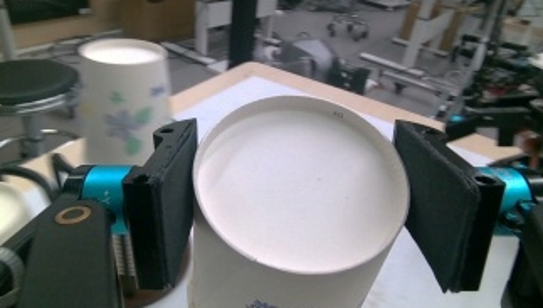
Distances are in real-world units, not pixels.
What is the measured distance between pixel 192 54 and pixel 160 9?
1.288ft

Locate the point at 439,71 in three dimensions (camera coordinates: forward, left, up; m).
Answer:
(2.703, -1.241, 0.610)

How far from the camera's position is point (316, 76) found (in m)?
2.077

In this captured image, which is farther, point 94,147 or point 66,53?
point 66,53

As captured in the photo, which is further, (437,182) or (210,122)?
(210,122)

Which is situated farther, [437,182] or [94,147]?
[94,147]

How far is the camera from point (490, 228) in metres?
0.072

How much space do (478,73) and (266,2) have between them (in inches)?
62.56

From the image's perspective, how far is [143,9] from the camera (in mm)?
2358

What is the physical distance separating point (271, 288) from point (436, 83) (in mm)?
2662

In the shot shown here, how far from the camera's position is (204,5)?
220.6 cm

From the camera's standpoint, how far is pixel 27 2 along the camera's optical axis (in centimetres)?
220.5

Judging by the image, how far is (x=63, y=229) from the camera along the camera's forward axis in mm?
63

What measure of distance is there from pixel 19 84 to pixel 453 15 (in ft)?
10.202

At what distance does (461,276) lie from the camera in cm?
7.5

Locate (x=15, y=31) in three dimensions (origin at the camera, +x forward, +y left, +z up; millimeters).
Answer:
(2212, 1606, 770)

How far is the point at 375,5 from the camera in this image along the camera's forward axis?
4.421m
